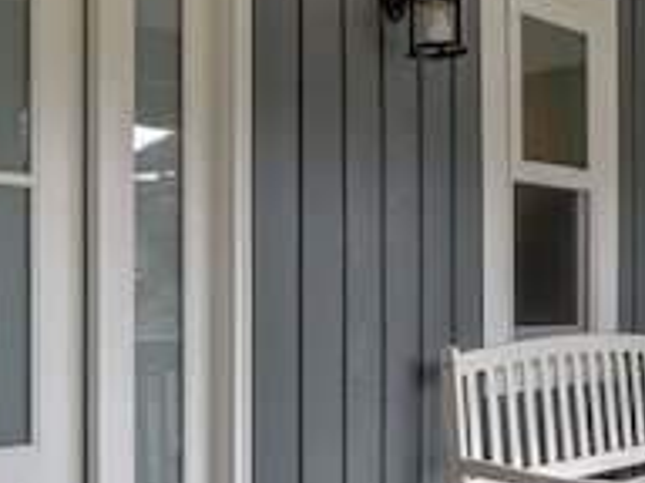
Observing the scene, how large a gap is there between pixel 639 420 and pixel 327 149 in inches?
63.6

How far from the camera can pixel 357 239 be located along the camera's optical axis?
111 inches

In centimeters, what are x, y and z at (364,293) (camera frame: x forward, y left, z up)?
(283, -10, -15)

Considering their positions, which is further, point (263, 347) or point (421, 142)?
point (421, 142)

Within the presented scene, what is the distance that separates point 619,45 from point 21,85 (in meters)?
2.50

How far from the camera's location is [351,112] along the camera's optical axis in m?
2.83

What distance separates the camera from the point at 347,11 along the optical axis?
2.84 metres

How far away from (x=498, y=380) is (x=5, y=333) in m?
1.55

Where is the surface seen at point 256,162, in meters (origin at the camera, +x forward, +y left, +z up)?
(2.55, 0.18, 0.20)

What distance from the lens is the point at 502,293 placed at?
10.9 ft

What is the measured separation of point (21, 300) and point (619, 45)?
103 inches

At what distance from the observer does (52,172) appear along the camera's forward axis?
7.15 feet

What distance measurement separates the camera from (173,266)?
242 centimetres

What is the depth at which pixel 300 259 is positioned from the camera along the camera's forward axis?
265cm

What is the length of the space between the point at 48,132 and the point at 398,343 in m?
1.24

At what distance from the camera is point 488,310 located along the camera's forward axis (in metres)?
3.27

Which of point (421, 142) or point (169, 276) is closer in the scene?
point (169, 276)

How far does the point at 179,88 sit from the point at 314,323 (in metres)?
0.71

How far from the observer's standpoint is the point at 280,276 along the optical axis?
2590 millimetres

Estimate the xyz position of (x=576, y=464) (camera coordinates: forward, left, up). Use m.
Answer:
(3.20, -0.75, -0.69)
